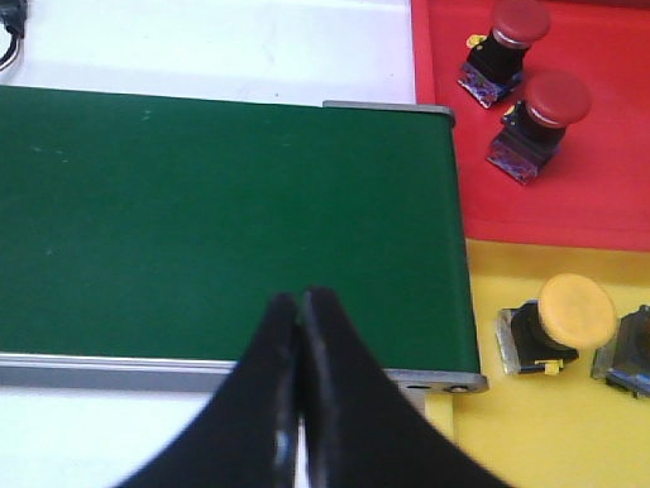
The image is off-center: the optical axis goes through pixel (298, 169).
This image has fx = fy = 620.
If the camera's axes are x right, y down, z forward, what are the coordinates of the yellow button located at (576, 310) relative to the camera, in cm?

[13.3, 6.7, 30.1]

